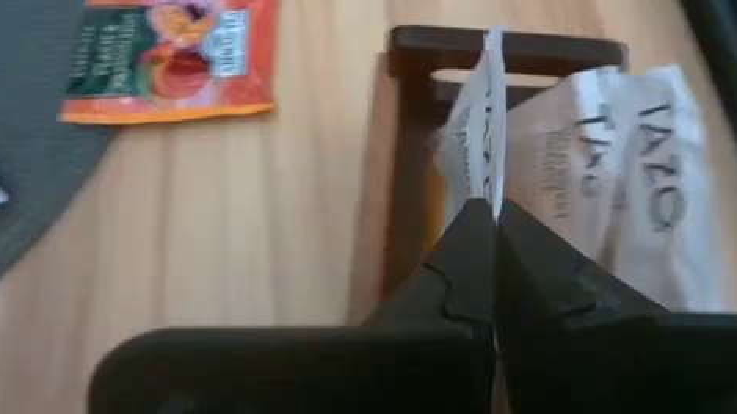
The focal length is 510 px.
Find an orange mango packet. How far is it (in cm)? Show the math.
Pixel: (174, 46)
Edge pixels: (74, 53), (272, 53)
Apparent size = 272 - 74 = 198 px
True size ~ 7.7 cm
Depth = focal length * true size / apparent size = 510 * 7.7 / 198 = 19.8 cm
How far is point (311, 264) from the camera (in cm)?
18.0
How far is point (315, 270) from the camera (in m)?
0.179
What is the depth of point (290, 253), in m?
0.181
